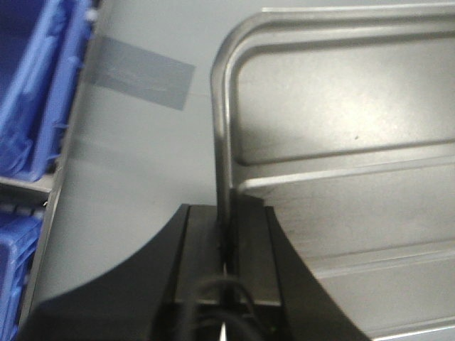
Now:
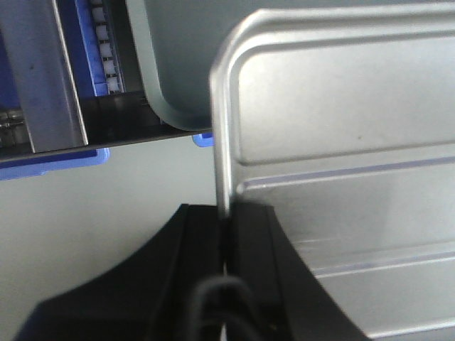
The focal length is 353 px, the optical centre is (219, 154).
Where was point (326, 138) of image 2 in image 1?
[323, 136]
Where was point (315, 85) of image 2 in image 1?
[311, 84]
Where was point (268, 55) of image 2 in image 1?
[265, 55]
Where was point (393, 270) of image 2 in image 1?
[392, 268]
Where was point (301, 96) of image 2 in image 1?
[298, 94]
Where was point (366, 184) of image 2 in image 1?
[363, 182]
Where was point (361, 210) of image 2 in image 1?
[359, 208]
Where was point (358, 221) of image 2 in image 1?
[356, 218]
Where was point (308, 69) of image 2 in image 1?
[304, 69]
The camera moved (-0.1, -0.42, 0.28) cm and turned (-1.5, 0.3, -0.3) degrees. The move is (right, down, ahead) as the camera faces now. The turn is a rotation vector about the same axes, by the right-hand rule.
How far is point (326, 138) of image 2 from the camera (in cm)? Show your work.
Same point in image 1: (323, 136)
Lens distortion: small
Corrected for the turn = (323, 136) rotated by (1.5, -0.3, 0.3) degrees = (321, 127)
Disparity in y = 127 − 138 = -11 px
Pixels from centre = 127 − 154 = -27 px
Depth = (focal length × move down − pixels from centre × move ahead) ÷ disparity = (353 × (-0.42) − (-27) × 0.28) ÷ (-11) = (-148.26 − (-7.56)) ÷ (-11) = -140.7 ÷ (-11) = 12.8 cm
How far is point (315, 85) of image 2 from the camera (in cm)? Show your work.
Same point in image 1: (311, 84)
Lens distortion: small
Corrected for the turn = (311, 84) rotated by (1.5, -0.3, 0.3) degrees = (310, 75)
Disparity in y = 75 − 85 = -10 px
Pixels from centre = 75 − 154 = -79 px
Depth = (focal length × move down − pixels from centre × move ahead) ÷ disparity = (353 × (-0.42) − (-79) × 0.28) ÷ (-10) = (-148.26 − (-22.12)) ÷ (-10) = -126.14 ÷ (-10) = 12.6 cm
